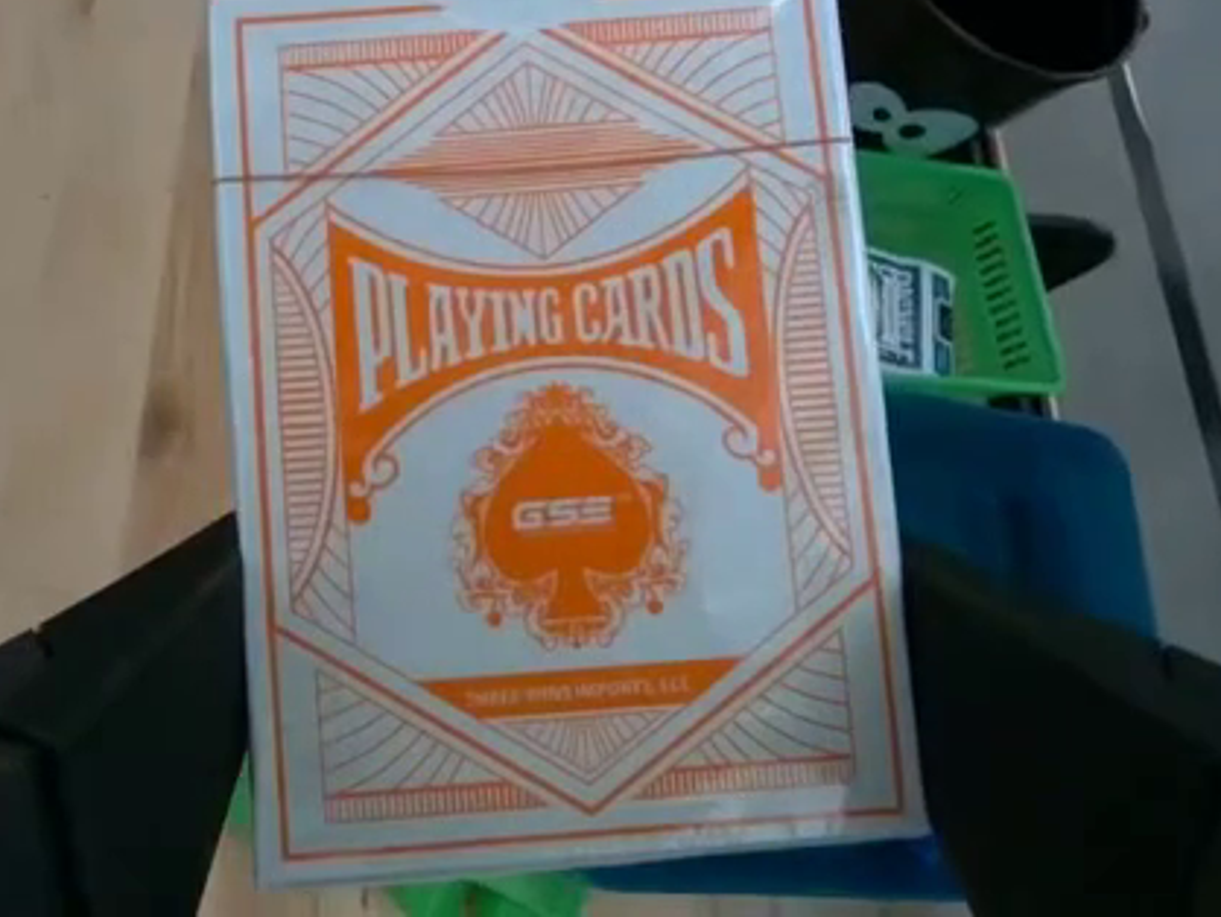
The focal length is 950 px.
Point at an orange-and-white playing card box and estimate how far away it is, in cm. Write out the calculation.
Position in the image: (565, 483)
Edges: (236, 444), (876, 392)
Apparent size = √((876 - 236)² + (444 - 392)²) = 642 px
Physical size ≈ 6.2 cm
Distance from the camera = focal length × physical size / apparent size = 950 × 6.2 / 642 = 9.2 cm
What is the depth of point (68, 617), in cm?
7.7
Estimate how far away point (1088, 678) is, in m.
0.07
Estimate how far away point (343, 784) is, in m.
0.09
